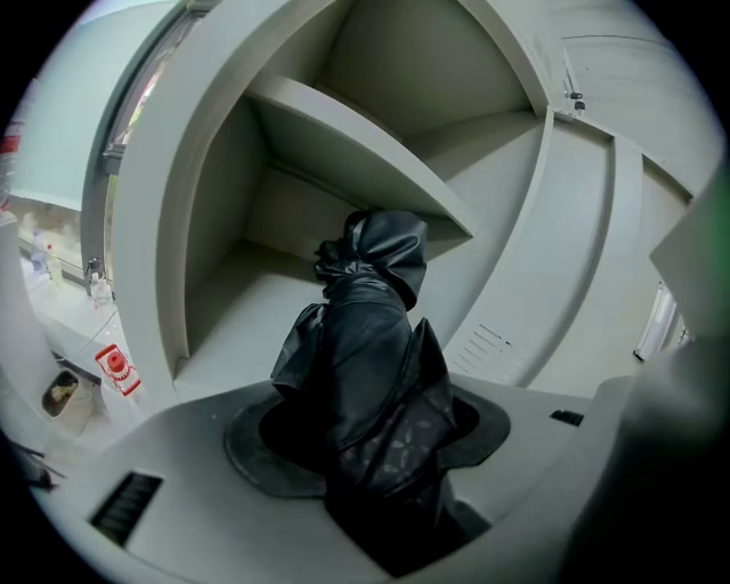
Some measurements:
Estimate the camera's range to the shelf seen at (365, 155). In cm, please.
12.4 cm from the camera.
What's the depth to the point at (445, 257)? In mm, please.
Roughly 236 mm from the viewpoint.
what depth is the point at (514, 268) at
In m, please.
The depth is 0.157 m.
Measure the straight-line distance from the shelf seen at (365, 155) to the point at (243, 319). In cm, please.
Best guess: 20.3 cm.
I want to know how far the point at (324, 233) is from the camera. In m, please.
Around 0.453 m.
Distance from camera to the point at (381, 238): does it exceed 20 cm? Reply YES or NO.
NO
